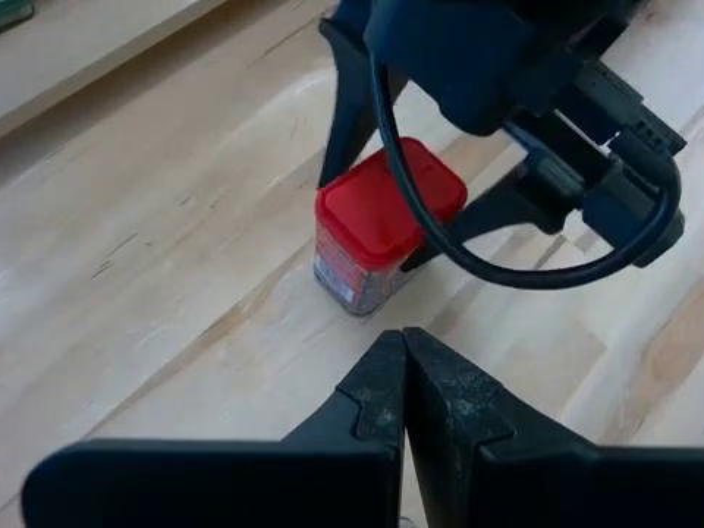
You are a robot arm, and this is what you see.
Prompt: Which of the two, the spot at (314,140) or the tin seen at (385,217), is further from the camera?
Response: the spot at (314,140)

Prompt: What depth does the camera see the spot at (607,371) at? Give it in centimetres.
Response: 28.0 centimetres

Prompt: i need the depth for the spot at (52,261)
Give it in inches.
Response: 10.9 inches

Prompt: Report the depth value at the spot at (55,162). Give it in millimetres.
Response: 303 millimetres

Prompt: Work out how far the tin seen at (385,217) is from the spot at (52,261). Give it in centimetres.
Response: 20.3 centimetres

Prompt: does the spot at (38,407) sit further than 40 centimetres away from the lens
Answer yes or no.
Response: no

